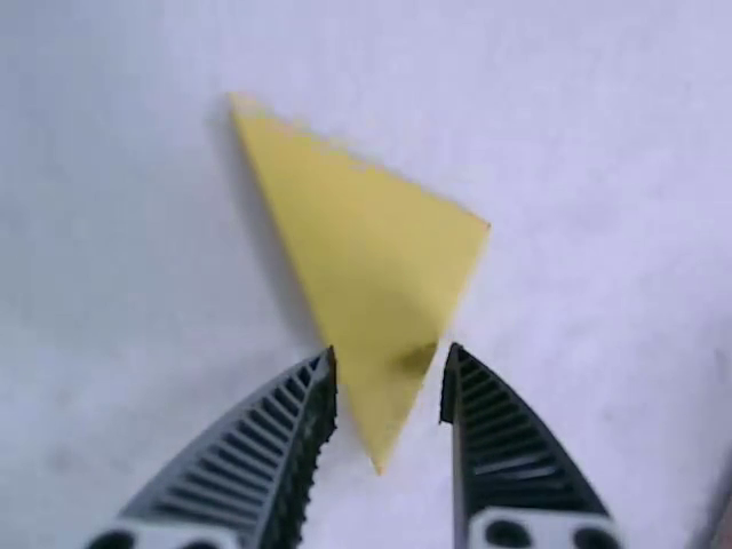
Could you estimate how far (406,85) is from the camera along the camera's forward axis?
0.435ft

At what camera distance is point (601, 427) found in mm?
149

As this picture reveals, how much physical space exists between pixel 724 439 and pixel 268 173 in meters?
0.153

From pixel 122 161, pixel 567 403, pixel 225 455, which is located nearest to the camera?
pixel 225 455

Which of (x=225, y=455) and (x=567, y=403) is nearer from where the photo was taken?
(x=225, y=455)

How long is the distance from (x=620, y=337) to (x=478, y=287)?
4.4 centimetres

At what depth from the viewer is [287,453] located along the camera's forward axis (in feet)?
0.307

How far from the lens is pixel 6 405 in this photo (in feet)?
0.421

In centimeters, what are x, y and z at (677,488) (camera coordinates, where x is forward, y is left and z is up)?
(15.4, -9.3, -6.4)

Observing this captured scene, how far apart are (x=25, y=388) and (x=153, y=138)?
0.070 meters

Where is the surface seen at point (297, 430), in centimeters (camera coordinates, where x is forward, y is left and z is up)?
(9.9, 1.3, -3.0)

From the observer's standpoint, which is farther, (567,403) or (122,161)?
(567,403)

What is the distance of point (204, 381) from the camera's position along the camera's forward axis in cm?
13.4

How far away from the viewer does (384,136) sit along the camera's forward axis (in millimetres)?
133

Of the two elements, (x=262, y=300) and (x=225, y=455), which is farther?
(x=262, y=300)

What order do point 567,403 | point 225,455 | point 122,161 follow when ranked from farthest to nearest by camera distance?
point 567,403 > point 122,161 > point 225,455

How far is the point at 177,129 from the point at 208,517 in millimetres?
89

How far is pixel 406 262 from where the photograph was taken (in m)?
0.134

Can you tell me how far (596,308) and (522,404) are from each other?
5.5cm

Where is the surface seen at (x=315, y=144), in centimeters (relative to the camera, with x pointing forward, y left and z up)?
(13.1, 1.3, 3.3)

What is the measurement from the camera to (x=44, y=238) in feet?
0.412

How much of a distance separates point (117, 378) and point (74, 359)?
0.011m

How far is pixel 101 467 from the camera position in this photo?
0.133 meters
